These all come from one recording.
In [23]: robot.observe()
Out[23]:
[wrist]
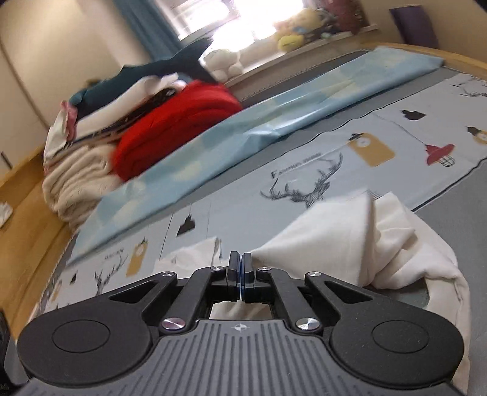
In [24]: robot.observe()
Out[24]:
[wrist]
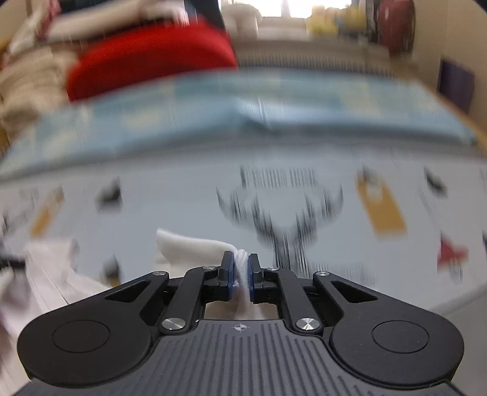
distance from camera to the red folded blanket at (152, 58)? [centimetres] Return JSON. {"estimate_cm": 50.8}
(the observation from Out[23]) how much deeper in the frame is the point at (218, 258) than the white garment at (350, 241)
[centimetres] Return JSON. {"estimate_cm": 22.1}
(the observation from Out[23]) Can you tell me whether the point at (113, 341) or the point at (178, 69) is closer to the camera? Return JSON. {"estimate": "point at (113, 341)"}
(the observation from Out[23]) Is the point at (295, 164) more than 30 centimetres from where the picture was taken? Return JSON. {"estimate": true}
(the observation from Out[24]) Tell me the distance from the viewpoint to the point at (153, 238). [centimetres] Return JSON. {"estimate_cm": 29.8}
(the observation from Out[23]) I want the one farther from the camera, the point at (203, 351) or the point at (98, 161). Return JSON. {"estimate": "point at (98, 161)"}
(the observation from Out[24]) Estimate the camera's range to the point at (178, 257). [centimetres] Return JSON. {"estimate_cm": 17.5}
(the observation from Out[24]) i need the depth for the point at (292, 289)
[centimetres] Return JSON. {"estimate_cm": 7.8}
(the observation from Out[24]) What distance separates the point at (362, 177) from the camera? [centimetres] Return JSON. {"estimate_cm": 34.9}
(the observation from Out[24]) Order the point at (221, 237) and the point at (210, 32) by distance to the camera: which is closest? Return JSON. {"estimate": "point at (221, 237)"}
